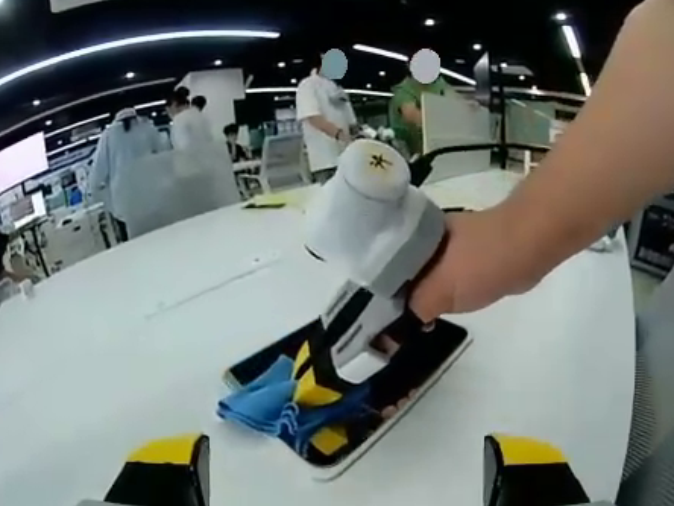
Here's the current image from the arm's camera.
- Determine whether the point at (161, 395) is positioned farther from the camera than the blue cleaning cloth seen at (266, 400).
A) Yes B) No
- A
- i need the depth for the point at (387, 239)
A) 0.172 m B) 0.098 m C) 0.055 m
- A
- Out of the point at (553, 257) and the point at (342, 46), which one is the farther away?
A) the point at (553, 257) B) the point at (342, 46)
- B
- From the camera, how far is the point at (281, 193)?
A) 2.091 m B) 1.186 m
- B
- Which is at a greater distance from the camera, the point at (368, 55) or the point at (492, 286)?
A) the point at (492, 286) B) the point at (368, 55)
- B
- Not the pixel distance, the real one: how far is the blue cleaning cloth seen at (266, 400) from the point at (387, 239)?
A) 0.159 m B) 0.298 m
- A
